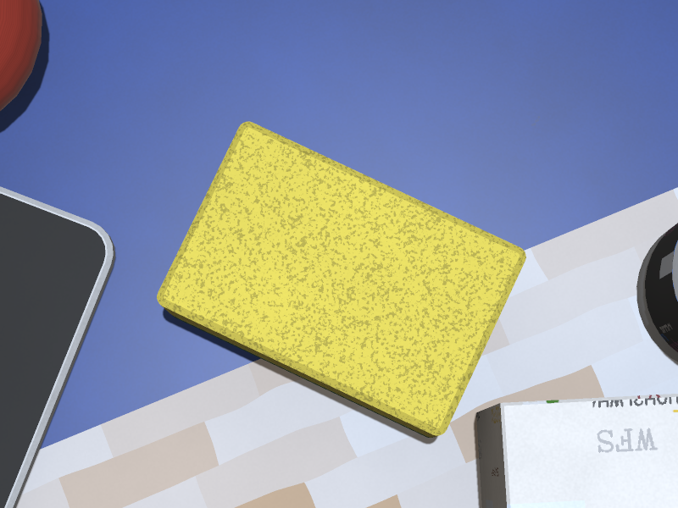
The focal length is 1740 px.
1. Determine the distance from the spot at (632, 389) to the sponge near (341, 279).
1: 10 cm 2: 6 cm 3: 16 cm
1
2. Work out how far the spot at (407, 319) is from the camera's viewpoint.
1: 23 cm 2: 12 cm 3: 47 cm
3
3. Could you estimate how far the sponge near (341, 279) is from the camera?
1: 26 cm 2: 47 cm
2
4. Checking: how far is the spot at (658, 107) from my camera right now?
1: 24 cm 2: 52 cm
2
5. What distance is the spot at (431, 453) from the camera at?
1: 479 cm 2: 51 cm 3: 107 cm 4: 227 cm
2
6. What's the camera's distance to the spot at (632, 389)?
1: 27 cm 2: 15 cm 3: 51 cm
3
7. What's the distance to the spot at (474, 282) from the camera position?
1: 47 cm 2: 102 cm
1
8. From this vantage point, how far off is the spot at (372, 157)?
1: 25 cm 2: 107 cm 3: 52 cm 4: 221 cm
3
